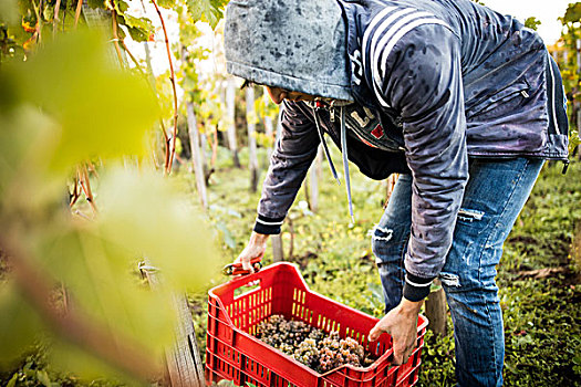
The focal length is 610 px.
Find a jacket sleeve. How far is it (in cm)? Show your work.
Position in the image: (426, 140)
Edge pixels: (422, 25), (426, 295)
Size in the image = √((426 − 422)² + (295 − 25)²) = 270 px
Physical size ≈ 55.9 cm
Depth = focal length × physical size ÷ size in the image = 610 × 55.9 ÷ 270 = 126.3 cm
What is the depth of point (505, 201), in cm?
146.4
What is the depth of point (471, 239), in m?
1.474
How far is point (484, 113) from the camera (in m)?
1.422
